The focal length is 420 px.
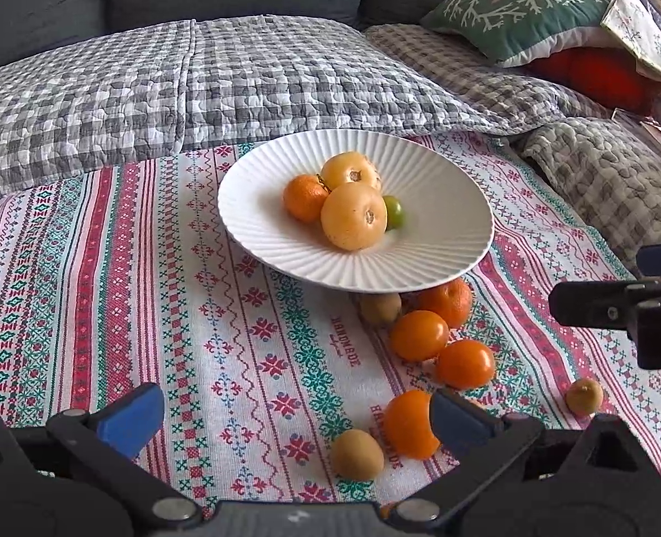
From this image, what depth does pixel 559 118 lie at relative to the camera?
0.470 meters

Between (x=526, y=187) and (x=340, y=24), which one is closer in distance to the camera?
(x=526, y=187)

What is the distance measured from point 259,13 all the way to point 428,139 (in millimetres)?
549

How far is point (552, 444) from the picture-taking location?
0.081 meters

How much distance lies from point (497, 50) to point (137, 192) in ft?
1.761

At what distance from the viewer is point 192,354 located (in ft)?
0.780

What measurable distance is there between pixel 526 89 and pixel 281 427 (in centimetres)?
53.1

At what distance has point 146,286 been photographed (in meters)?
0.277

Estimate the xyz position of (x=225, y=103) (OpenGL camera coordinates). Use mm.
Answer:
(-111, 183, -418)

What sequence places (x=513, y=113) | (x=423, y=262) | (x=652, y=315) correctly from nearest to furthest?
1. (x=652, y=315)
2. (x=423, y=262)
3. (x=513, y=113)

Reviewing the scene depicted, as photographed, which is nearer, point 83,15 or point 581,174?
point 581,174

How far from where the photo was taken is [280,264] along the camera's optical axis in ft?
0.831

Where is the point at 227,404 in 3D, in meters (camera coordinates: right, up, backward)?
(-0.058, -0.077, -0.221)

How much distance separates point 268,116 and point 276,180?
0.387 feet

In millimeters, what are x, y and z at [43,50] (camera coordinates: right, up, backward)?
(-610, 495, -647)

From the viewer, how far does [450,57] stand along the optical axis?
63.9 centimetres

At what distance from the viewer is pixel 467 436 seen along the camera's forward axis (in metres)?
0.104

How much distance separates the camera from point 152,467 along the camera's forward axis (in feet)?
0.617

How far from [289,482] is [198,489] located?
4.8 centimetres

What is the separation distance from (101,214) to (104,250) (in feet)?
0.181

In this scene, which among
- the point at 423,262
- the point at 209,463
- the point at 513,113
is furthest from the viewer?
the point at 513,113

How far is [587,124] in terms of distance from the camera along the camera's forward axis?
447mm

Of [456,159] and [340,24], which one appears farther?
[340,24]
